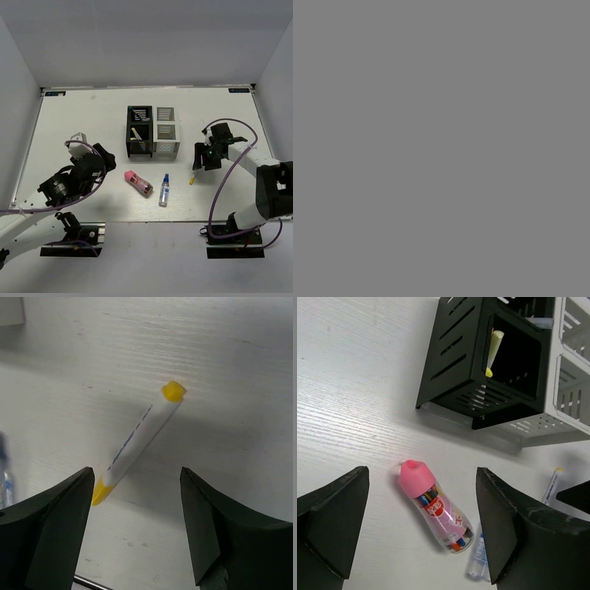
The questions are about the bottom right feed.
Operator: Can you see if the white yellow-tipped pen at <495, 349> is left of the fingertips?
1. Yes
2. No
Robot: 2
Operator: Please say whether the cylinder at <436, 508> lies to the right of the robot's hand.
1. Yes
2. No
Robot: 1
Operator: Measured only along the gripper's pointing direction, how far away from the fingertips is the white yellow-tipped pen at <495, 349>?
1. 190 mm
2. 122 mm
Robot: 1
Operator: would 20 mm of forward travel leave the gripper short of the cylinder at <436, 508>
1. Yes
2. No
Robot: 1
